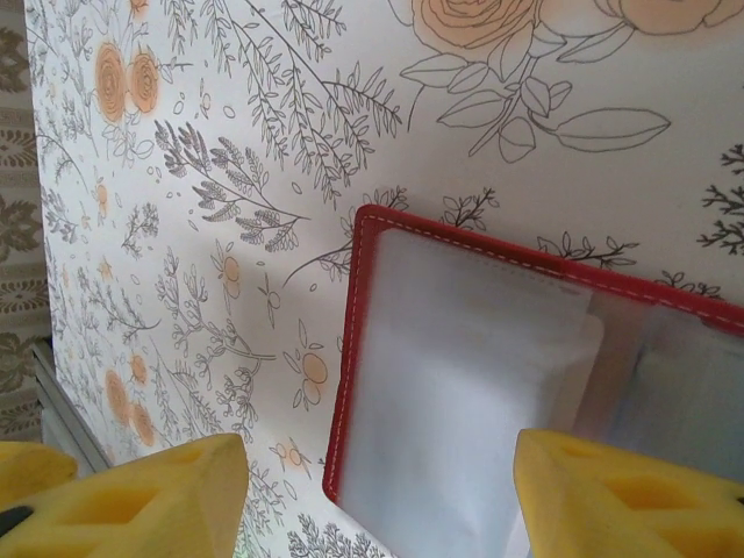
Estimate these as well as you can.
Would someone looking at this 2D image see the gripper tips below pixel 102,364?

yes

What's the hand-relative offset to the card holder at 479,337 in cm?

2.4 to the right, then 1.4 up, then 2.2 forward

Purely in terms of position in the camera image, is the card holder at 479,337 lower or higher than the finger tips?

higher

